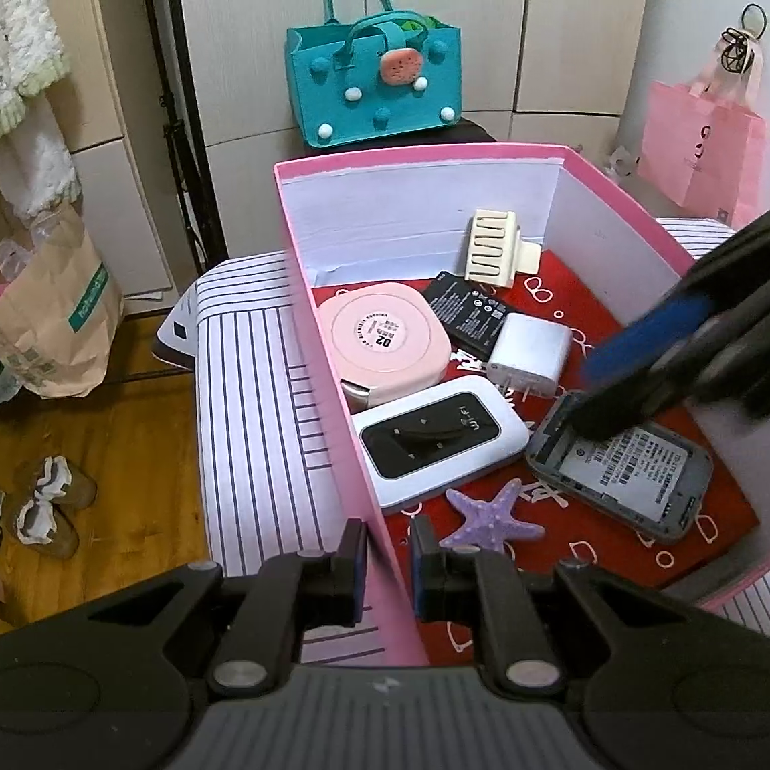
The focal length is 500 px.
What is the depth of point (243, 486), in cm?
26.4
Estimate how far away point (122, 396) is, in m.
1.152
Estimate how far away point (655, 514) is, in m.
0.219
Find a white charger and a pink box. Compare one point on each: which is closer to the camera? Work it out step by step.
White charger: at (530, 351), depth ≈ 28.3 cm
Pink box: at (382, 213), depth ≈ 31.3 cm
Comparison: 28.3 < 31.3
Answer: white charger
